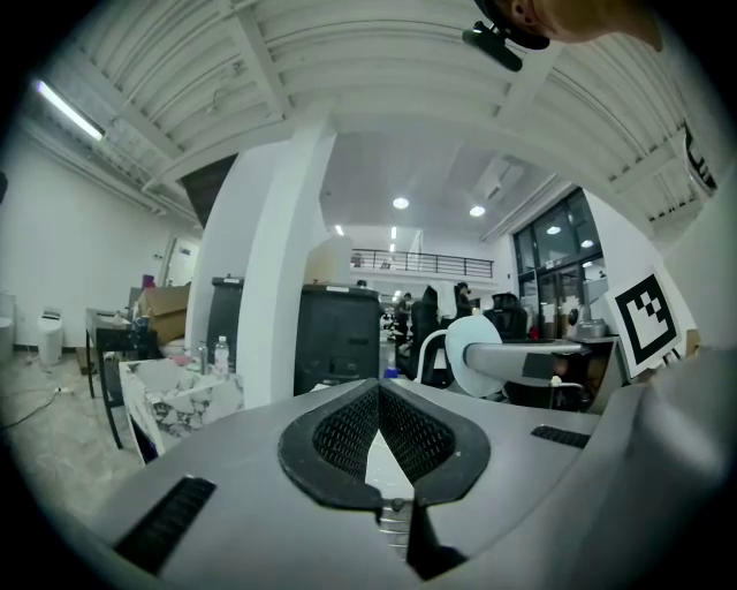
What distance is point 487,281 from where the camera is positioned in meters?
6.496

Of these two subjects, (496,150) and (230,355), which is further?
(496,150)

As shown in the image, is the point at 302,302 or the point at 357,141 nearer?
the point at 302,302

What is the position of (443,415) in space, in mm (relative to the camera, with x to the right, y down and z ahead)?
(29, 52, 63)

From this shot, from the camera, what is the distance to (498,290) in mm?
6332

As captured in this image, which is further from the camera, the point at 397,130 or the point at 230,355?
the point at 397,130

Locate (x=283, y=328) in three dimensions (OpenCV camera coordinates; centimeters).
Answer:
(-46.9, 18.6, 81.7)

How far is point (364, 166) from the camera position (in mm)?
3975

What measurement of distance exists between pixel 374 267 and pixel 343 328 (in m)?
5.765

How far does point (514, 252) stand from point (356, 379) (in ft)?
25.701

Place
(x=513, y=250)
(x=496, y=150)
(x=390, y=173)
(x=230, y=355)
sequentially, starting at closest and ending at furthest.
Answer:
(x=230, y=355) < (x=496, y=150) < (x=390, y=173) < (x=513, y=250)

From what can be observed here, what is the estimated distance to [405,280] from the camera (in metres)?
6.730

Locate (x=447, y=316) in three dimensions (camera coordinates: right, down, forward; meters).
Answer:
(0.509, 0.172, 1.194)

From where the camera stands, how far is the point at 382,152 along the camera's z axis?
11.639 ft

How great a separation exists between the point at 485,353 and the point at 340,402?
4.90 inches

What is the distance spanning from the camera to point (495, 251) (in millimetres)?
6546

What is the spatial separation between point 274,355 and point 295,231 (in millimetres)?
639

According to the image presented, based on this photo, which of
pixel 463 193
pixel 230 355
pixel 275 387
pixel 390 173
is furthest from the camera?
pixel 463 193

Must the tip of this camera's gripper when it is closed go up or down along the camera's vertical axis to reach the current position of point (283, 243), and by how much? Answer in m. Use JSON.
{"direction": "up", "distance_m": 0.293}

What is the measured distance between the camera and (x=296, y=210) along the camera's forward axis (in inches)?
32.79

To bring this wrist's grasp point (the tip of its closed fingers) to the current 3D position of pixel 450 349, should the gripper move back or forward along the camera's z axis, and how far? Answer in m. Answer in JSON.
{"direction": "forward", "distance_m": 0.054}

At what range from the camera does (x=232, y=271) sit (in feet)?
3.955

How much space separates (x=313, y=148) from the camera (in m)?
0.881

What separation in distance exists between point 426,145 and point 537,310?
623.7 cm

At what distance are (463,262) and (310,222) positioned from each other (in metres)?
6.984

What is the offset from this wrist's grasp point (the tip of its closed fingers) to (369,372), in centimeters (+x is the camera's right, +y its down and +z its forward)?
(-5.2, 44.1, 90.6)

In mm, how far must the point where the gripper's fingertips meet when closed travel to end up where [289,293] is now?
877
